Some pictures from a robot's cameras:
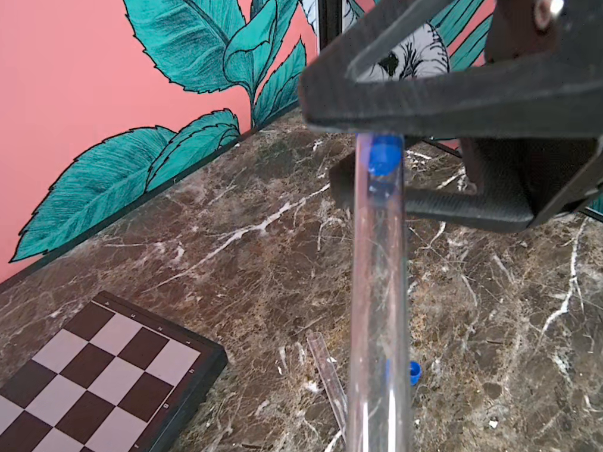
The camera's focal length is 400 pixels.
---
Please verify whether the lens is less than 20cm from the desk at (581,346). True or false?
False
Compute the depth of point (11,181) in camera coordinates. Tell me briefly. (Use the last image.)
About 49.1cm.
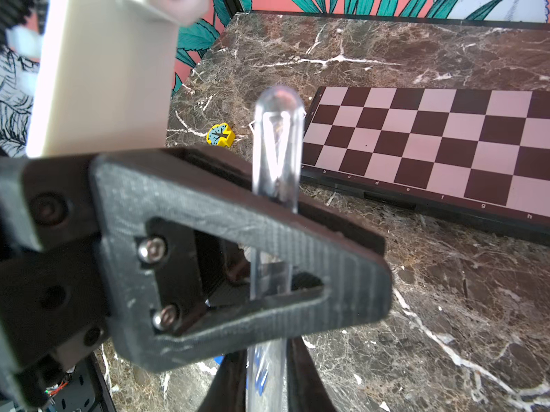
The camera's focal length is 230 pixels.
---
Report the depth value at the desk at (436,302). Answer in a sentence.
It's about 24.0cm away.
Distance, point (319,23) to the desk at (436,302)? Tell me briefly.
49.1cm
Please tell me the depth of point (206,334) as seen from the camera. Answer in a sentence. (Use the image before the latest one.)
The camera is 41.9cm from point (206,334).
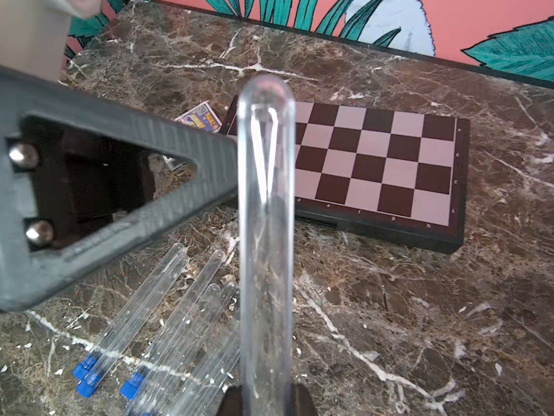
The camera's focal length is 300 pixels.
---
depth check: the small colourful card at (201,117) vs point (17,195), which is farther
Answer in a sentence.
It would be the small colourful card at (201,117).
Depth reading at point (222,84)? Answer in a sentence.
It's 47.1cm away.
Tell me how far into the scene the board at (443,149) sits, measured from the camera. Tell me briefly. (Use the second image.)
26.6cm or so.
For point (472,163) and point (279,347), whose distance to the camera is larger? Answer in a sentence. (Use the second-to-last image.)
Point (472,163) is farther.
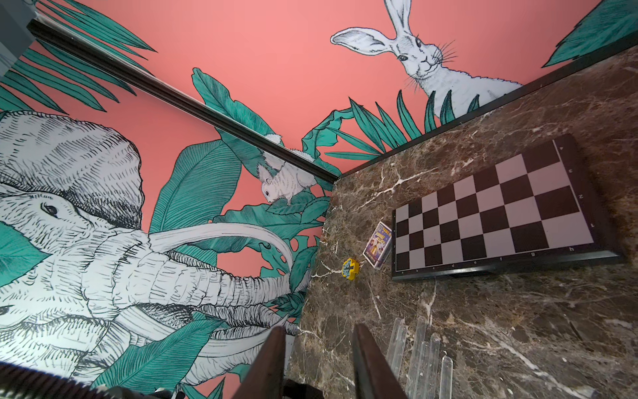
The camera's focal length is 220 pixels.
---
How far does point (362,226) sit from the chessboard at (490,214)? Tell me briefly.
Straight line: 33.5cm.
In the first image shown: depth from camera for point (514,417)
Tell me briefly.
Estimated at 32.6cm.
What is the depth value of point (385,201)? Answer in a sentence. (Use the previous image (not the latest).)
Point (385,201) sits about 31.3cm away.
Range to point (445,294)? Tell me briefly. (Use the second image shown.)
About 24.0cm from the camera.
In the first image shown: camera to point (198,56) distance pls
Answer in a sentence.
That's 59.6cm.
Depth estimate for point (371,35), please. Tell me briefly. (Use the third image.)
49.2cm or so.
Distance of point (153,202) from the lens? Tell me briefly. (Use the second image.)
About 5.9cm from the camera.
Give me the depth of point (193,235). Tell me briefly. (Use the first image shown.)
Close to 51.6cm.
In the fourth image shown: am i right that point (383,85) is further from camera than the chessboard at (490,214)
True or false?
True
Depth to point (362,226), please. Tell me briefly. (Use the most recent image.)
62.7cm from the camera.
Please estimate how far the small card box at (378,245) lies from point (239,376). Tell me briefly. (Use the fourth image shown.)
Looks like 58.9cm.
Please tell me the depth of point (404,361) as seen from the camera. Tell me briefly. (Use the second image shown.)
About 23.0cm.
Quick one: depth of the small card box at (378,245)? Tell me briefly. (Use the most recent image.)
51.4cm or so.
